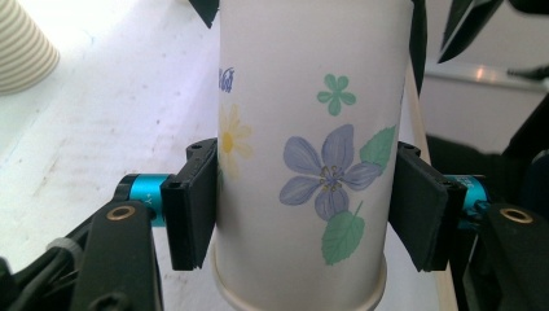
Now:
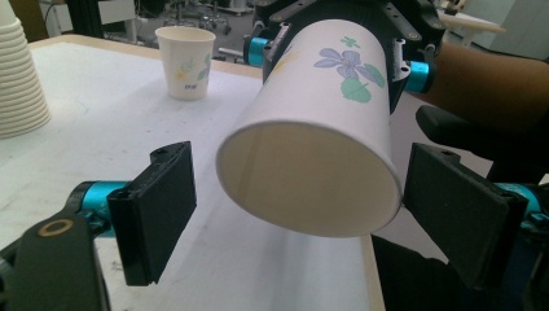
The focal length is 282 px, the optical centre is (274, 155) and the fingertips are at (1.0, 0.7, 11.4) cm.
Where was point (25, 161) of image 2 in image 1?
[52, 113]
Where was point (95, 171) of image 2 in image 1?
[121, 116]
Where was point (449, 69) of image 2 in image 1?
out of view
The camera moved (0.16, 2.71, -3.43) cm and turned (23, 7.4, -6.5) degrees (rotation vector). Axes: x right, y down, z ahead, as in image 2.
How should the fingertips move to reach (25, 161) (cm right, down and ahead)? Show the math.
Same point in image 1: (52, 113)
Lens distortion: small
With the camera's turn undone = (52, 113) rotated by (-23, -7.4, 6.5) degrees = (-14, 199)
Parallax in x = -14 - 25 = -39 px
Pixels from centre = -14 - 274 = -288 px
Depth = (focal length * move right - pixels from centre * move ahead) / parallax = (282 * 0.16 - (-288) * (-3.43)) / (-39) = (45.12 - 987.84) / (-39) = -942.72 / (-39) = 24.2 cm
Right of the camera ≈ -21.7 cm
Down from the camera ≈ 0.5 cm
Offset = (right, down, depth) - fingertips = (-21.7, 0.5, 24.2) - (1.0, 0.7, 11.4) = (-22.7, -0.2, 12.8) cm
Between the fingers? no
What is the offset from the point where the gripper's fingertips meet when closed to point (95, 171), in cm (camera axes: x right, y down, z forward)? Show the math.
Same point in image 1: (121, 116)
Lens distortion: small
With the camera's turn undone = (121, 116) rotated by (-23, -7.4, 6.5) degrees = (67, 211)
Parallax in y = 211 - 171 = 40 px
Pixels from centre = 211 - 155 = 56 px
Depth = (focal length * move down - pixels from centre * move ahead) / parallax = (282 * 2.71 - 56 * (-3.43)) / 40 = (764.22 - (-192.08)) / 40 = 956.3 / 40 = 23.9 cm
Right of the camera ≈ -15.4 cm
Down from the camera ≈ 1.4 cm
Offset = (right, down, depth) - fingertips = (-15.4, 1.4, 23.9) - (1.0, 0.7, 11.4) = (-16.4, 0.7, 12.5) cm
Between the fingers? no
